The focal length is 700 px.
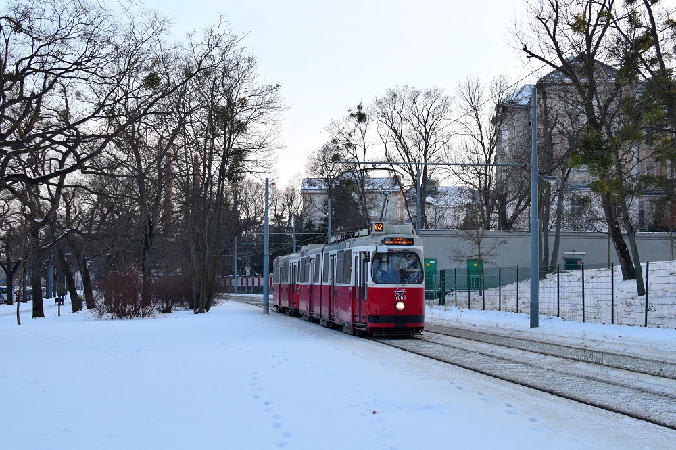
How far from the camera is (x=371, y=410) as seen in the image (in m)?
8.22

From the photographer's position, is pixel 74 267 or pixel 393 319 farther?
pixel 74 267

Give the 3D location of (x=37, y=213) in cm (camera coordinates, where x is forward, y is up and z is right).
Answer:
(2920, 48, -1258)

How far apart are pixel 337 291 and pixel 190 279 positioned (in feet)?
53.1

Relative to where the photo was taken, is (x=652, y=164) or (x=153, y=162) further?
(x=652, y=164)

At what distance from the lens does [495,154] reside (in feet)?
181

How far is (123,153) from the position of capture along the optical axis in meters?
17.8

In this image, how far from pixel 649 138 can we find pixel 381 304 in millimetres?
8154

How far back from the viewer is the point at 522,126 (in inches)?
1907

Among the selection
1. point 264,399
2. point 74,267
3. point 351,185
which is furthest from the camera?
point 74,267

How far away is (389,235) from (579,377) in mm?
9389

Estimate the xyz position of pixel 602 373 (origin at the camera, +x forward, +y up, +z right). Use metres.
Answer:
(11.98, -2.55, 4.55)

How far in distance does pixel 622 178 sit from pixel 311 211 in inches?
2392

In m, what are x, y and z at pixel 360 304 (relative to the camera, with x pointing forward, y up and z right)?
(20.52, -2.33, 0.67)

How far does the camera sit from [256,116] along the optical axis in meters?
32.3

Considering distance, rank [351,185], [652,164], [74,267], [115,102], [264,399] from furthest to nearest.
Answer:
[74,267], [351,185], [652,164], [115,102], [264,399]

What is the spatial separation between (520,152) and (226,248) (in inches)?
1384

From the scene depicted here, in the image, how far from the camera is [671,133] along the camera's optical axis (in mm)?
16328

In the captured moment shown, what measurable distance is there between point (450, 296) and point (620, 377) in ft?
95.5

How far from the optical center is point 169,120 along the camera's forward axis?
52.6 feet

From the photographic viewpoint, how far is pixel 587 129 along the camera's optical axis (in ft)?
64.1

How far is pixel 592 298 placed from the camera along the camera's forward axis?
27.0m

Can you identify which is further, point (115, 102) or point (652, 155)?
point (652, 155)
